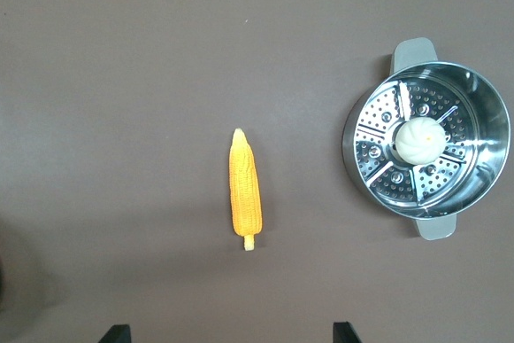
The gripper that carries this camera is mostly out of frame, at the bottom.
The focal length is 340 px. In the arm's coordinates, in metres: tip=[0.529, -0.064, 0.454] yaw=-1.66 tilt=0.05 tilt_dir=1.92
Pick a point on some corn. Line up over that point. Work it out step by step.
Corn: at (246, 195)
Spot straight below the gripper: (257, 205)
Error right in the image ~ -0.019 m
Error up in the image ~ 0.017 m
Image right, in the arm's axes = (cos(yaw), sin(yaw)) = (cos(-1.66), sin(-1.66)) = (-0.089, -0.996)
Image up, in the arm's axes = (-sin(yaw), cos(yaw)) = (0.996, -0.089)
Move = error right * image right + error up * image up = -0.019 * (-0.089, -0.996) + 0.017 * (0.996, -0.089) = (0.019, 0.017) m
New position = tip + move = (0.529, -0.064) + (0.019, 0.017) = (0.548, -0.047) m
Length of the move = sqrt(0.019**2 + 0.017**2) = 0.025 m
Lined up already (within 0.02 m)? 0.025 >= 0.02, so no
